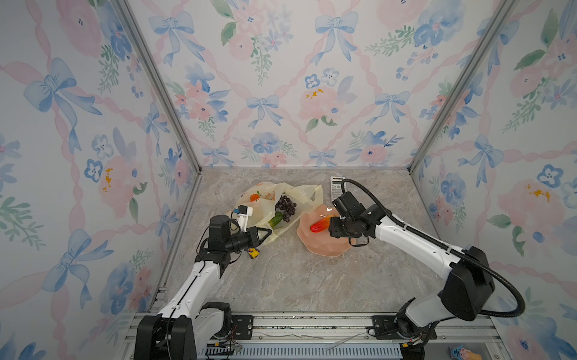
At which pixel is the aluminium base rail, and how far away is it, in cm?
(278, 336), 74.2 cm
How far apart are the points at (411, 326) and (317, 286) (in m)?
0.32
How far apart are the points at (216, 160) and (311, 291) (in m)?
0.84
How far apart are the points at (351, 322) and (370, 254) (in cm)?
27.6
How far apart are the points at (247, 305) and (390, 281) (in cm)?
54.8
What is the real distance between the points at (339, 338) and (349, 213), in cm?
43.4
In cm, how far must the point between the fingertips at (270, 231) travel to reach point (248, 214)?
10.8
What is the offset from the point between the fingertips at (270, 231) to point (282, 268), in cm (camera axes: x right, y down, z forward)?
4.0, 16.2, 7.6
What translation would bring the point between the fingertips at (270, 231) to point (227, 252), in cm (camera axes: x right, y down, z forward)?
-10.9, 3.4, -15.9
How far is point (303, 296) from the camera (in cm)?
82.3
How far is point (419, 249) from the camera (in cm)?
49.7
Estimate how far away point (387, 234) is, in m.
0.56
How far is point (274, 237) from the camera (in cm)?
79.3
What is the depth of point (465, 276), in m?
0.42
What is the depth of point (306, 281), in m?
0.86
